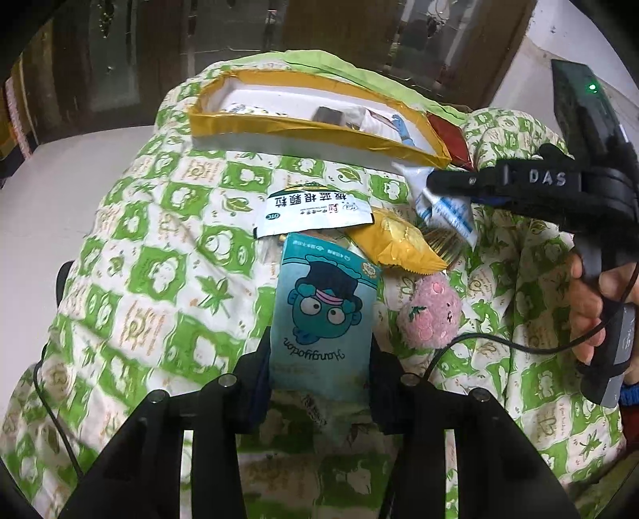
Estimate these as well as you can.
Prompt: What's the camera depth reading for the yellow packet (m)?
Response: 0.153 m

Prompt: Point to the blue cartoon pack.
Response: x=326, y=315

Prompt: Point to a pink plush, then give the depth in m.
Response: x=429, y=315, 0.152 m

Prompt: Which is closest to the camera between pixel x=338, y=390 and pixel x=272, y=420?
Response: pixel x=338, y=390

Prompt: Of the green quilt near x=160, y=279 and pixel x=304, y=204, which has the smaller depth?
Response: the green quilt near x=160, y=279

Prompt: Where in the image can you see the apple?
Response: There isn't an apple in this view.

